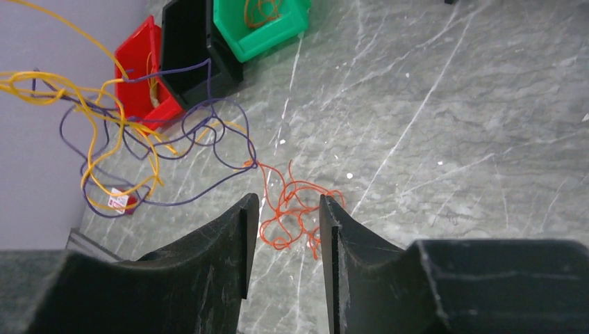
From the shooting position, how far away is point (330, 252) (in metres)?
0.098

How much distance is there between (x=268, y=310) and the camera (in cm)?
37.3

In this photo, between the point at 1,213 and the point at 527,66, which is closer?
the point at 527,66

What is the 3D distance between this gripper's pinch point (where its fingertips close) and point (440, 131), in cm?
22.6

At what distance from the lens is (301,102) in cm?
41.3

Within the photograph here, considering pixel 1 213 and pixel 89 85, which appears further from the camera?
pixel 89 85

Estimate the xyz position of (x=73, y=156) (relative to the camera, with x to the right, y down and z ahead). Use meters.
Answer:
(-0.507, -0.019, 0.666)

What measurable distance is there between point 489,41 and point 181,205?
478 mm

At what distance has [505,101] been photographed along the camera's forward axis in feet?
0.929

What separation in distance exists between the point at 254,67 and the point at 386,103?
9.14 inches

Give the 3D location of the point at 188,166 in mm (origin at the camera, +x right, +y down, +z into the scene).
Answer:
(-190, 2, 514)

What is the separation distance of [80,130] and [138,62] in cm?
22.5

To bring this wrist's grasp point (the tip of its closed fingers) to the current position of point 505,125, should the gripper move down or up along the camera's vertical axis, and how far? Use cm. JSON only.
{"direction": "up", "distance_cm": 5.6}

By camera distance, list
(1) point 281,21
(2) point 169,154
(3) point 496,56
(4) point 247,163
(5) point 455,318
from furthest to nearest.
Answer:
(2) point 169,154
(4) point 247,163
(1) point 281,21
(3) point 496,56
(5) point 455,318

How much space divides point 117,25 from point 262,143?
1.818ft

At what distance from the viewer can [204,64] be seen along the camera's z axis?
53.9cm

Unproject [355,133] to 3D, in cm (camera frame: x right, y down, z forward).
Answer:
(6.7, -3.8, 36.0)

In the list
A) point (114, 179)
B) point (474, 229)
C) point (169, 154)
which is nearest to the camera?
point (474, 229)

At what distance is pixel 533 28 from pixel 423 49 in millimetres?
99

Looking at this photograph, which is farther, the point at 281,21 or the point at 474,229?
the point at 281,21

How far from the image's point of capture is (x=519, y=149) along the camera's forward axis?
10.62 inches

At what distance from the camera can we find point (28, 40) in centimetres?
58.5

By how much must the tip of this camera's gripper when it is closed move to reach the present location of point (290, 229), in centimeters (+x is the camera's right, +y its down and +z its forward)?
(-0.6, 6.2, 23.1)

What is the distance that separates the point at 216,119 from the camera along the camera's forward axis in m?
0.501

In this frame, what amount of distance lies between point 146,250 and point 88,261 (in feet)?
1.866

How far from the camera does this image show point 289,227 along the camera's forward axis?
0.382m

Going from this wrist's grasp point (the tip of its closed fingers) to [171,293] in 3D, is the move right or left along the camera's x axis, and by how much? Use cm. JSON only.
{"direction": "left", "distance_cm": 1.7}
